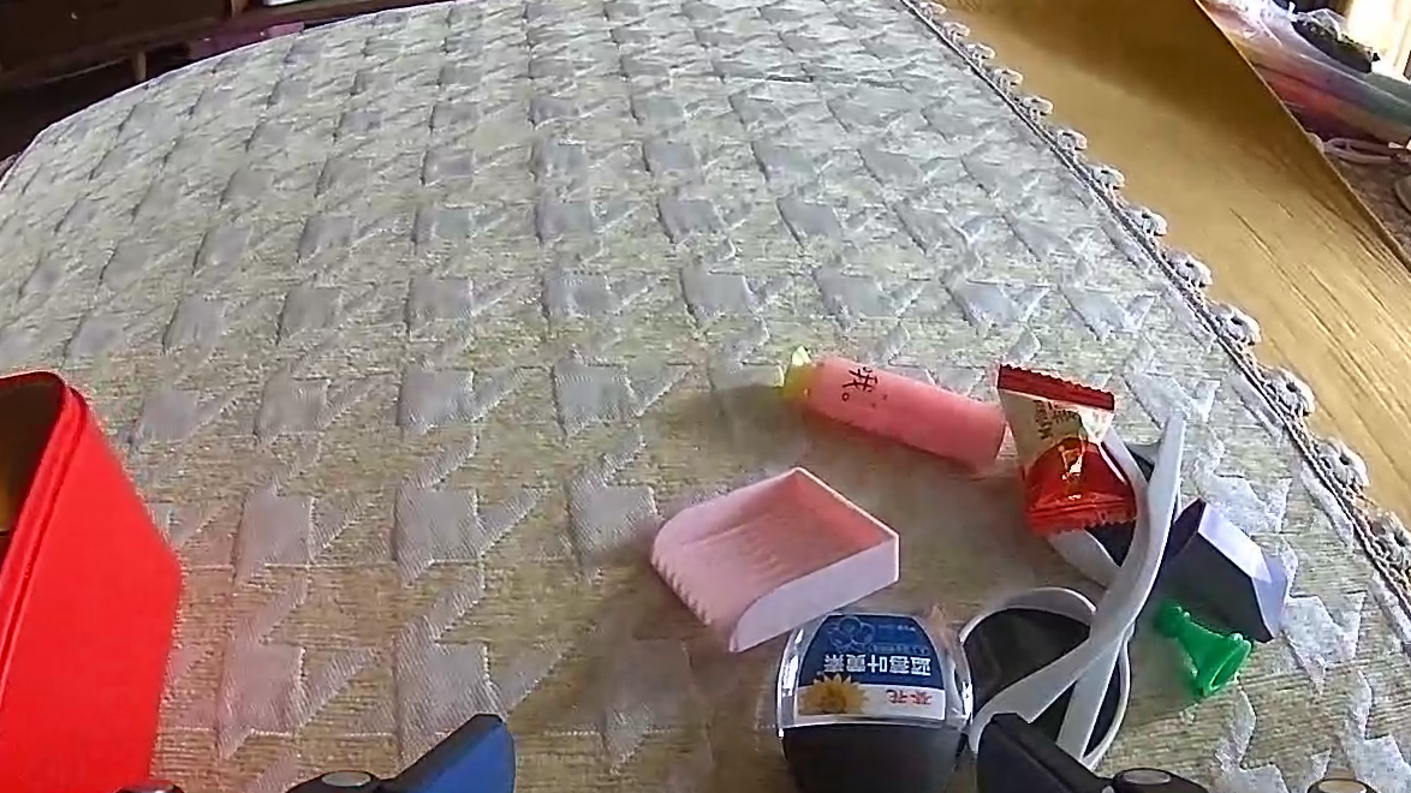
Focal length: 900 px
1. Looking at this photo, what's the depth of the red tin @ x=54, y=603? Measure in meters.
0.132
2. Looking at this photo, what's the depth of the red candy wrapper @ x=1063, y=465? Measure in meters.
0.208
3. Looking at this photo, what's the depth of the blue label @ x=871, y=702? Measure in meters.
0.172
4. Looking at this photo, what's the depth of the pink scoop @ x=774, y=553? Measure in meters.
0.198
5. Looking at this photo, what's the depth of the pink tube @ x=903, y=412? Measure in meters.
0.232
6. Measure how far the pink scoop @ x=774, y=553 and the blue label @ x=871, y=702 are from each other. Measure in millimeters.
42
